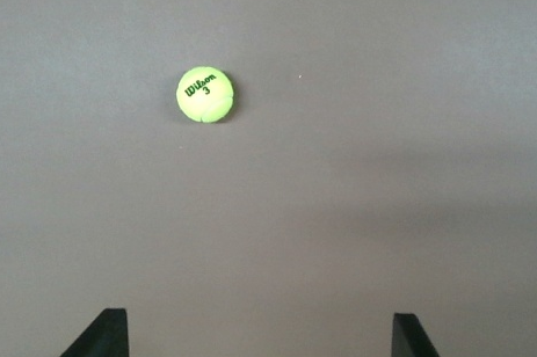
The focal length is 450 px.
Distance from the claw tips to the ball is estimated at 41 cm.
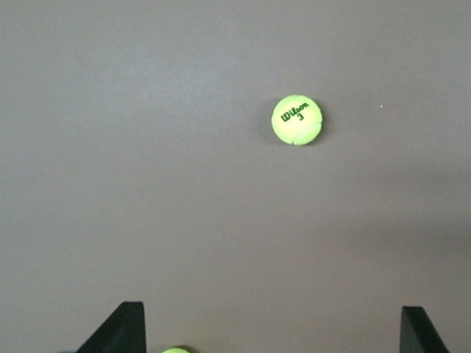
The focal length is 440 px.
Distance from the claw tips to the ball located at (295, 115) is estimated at 43 cm.
